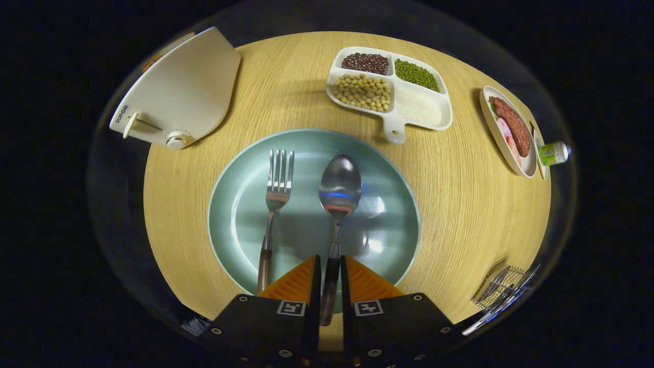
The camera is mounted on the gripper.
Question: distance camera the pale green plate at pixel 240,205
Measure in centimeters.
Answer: Roughly 15.9cm.

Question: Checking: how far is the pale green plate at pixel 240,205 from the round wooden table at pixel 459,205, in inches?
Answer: Roughly 10.1in in a straight line.

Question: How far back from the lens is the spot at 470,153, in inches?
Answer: Maybe 6.5in.

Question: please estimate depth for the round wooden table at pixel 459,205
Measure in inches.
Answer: I'd say 6.4in.

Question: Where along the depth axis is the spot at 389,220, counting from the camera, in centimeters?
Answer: 15.2cm from the camera.

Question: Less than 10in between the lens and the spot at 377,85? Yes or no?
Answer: Yes

